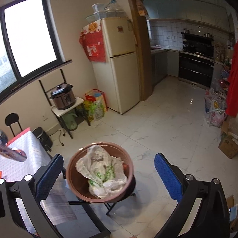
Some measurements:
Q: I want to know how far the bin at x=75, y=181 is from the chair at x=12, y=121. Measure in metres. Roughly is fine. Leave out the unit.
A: 1.07
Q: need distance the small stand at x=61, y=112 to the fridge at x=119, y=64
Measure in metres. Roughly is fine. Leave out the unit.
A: 0.92
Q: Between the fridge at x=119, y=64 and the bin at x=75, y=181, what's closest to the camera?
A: bin
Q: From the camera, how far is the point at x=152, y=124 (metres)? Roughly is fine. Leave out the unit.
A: 1.51
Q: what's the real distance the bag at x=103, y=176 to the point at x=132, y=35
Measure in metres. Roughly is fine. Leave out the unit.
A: 1.57
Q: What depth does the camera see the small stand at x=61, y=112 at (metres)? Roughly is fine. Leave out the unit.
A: 1.21
